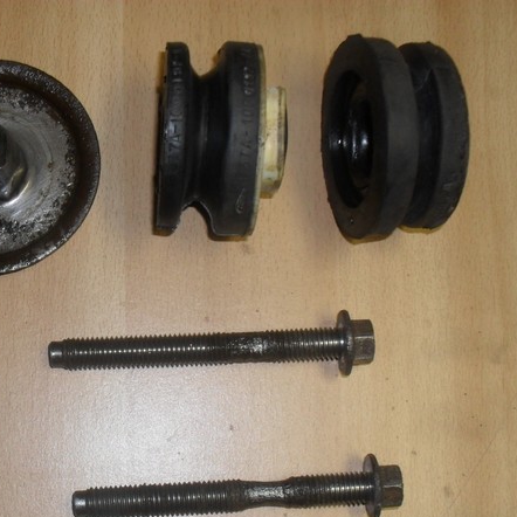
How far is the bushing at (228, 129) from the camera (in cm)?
32.7
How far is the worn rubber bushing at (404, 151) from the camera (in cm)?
32.7
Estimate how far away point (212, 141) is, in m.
0.306
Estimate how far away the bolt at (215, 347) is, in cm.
34.2
